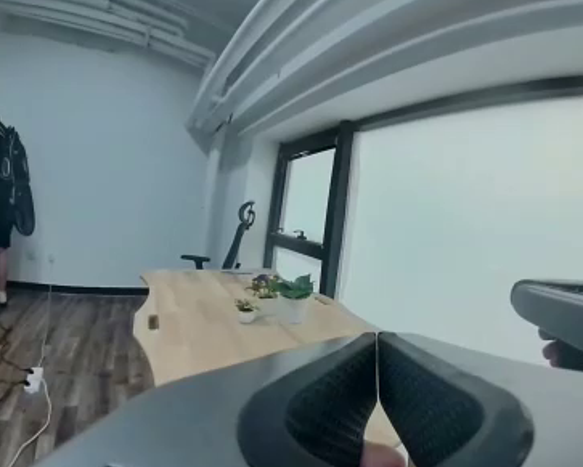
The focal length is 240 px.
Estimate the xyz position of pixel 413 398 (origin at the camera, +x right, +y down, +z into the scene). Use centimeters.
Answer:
(4.1, 6.4, 7.4)

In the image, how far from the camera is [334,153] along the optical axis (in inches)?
61.58

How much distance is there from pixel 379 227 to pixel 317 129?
3.051 feet

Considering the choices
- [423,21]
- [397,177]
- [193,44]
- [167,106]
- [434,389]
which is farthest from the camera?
[167,106]

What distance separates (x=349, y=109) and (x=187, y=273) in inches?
52.14

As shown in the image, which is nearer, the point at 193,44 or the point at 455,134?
the point at 455,134

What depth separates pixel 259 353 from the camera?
644mm

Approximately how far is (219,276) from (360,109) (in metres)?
1.26

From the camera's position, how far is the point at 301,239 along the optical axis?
1.95m

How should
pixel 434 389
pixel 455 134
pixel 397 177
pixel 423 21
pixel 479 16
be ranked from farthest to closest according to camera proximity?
pixel 397 177
pixel 455 134
pixel 423 21
pixel 479 16
pixel 434 389

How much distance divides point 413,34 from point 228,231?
7.344ft

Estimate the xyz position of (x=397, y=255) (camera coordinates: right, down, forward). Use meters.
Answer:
(0.556, 0.128, 1.202)

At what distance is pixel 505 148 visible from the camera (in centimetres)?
71.0

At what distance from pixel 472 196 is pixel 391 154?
1.838 feet

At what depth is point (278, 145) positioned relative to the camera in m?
2.30

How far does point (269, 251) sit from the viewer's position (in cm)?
234.9

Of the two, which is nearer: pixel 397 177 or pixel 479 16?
pixel 479 16

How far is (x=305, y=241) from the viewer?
189.8 centimetres

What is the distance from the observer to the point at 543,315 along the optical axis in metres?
0.10

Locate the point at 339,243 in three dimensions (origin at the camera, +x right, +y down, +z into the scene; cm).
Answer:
(30.4, 6.4, 154.0)

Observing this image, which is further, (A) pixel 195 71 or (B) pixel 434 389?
(A) pixel 195 71

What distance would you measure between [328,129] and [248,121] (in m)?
1.08

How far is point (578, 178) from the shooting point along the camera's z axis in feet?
1.50
